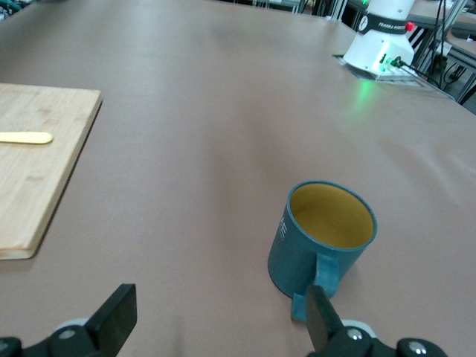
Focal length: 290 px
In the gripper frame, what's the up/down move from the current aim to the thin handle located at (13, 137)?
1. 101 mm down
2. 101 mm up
2
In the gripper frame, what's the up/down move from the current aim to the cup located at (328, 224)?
7 mm up
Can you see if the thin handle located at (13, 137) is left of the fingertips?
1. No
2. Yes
2
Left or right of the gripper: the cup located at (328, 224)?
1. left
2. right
2
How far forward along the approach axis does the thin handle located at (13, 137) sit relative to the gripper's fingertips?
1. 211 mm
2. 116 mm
1
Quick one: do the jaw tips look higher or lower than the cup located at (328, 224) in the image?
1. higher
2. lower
2
